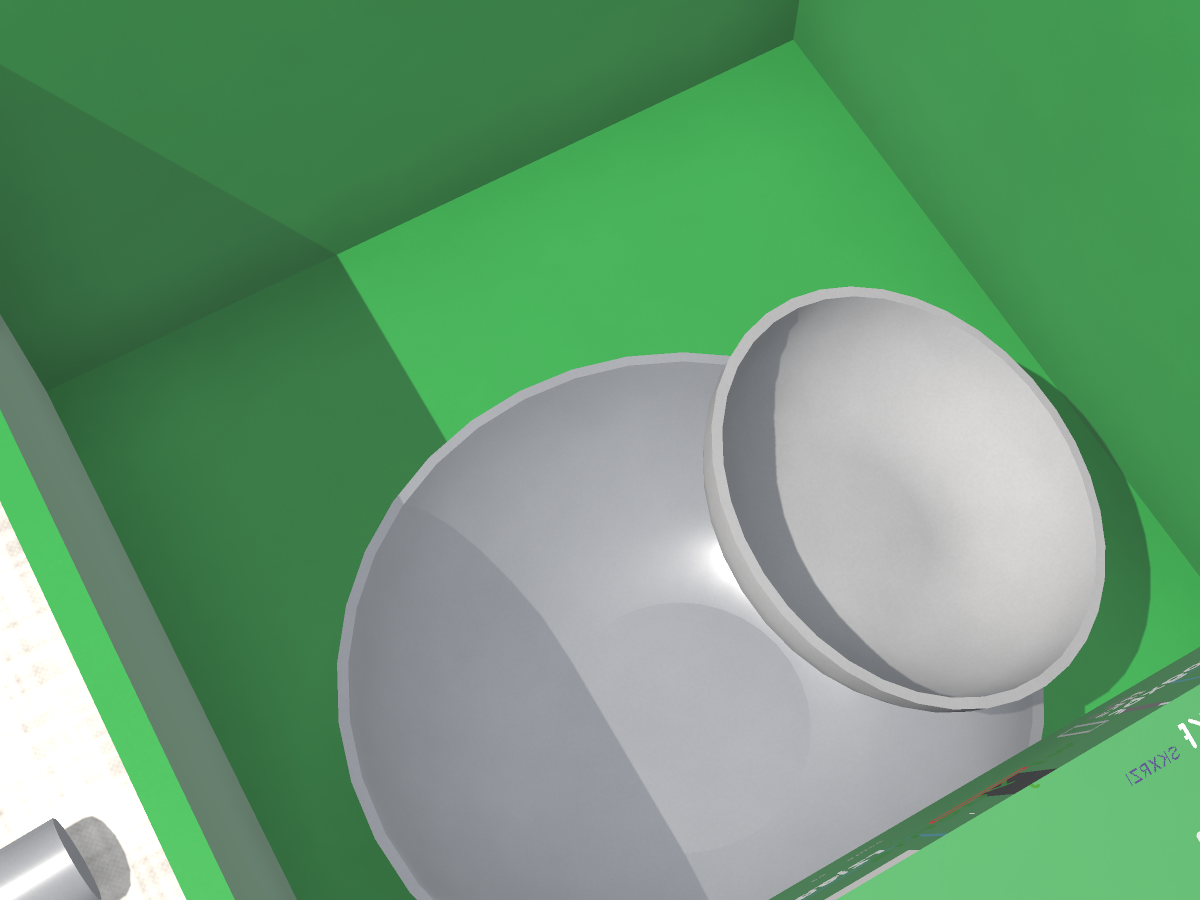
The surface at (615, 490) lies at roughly 56 cm from the camera.
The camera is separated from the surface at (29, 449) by 37 cm.
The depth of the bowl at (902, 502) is 50 cm.
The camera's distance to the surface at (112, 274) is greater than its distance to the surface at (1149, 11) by 11 cm.
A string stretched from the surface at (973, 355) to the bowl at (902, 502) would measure 5 cm.
